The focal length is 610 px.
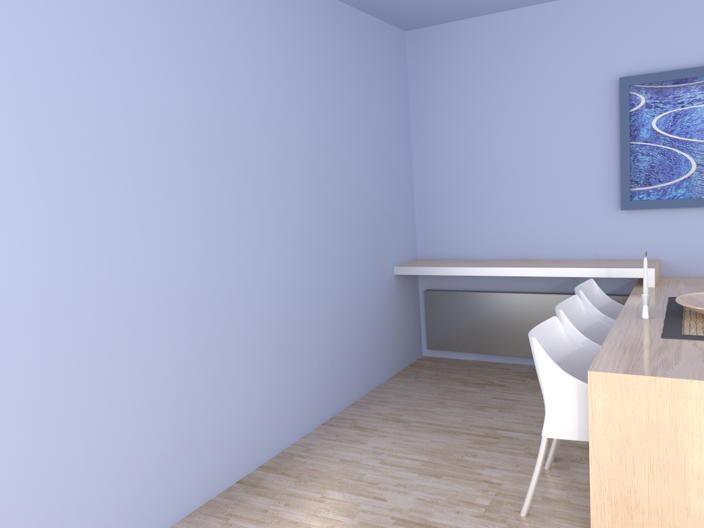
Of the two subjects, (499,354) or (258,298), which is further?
(499,354)

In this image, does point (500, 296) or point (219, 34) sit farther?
point (500, 296)

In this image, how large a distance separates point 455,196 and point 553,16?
4.83 feet

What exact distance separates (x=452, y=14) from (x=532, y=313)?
7.62 ft

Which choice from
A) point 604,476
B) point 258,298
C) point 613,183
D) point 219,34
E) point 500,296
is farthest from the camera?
point 500,296

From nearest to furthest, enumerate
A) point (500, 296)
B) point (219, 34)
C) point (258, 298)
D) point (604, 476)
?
point (604, 476) → point (219, 34) → point (258, 298) → point (500, 296)

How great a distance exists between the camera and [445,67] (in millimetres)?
4805

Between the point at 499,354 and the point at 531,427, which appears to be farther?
the point at 499,354

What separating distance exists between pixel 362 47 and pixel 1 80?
2.71 meters

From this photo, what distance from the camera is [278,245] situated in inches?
136

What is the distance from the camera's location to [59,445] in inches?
89.6

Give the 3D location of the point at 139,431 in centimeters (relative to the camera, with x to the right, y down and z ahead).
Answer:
(-91, 71, 260)

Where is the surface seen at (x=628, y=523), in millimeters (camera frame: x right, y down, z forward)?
(1049, 983, 2310)

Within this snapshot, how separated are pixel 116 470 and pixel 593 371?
1.94 meters

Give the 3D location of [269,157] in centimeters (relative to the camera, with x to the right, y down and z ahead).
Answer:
(-46, -59, 338)

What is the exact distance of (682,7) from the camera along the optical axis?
3.98 meters

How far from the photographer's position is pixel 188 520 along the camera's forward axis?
9.17 feet

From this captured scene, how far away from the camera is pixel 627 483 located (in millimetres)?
2291

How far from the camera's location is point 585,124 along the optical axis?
172 inches

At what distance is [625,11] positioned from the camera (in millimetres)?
4141

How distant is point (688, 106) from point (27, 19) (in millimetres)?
3808

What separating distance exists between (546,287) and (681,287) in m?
1.01

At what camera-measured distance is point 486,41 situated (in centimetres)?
462
